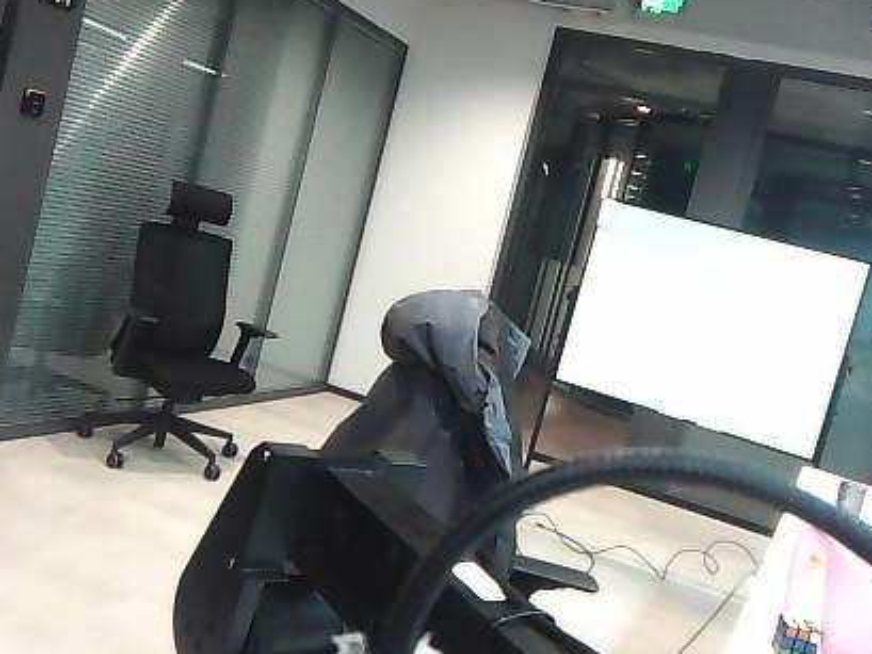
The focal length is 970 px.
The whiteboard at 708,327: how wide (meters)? 0.80 m
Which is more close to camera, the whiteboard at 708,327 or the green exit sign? the whiteboard
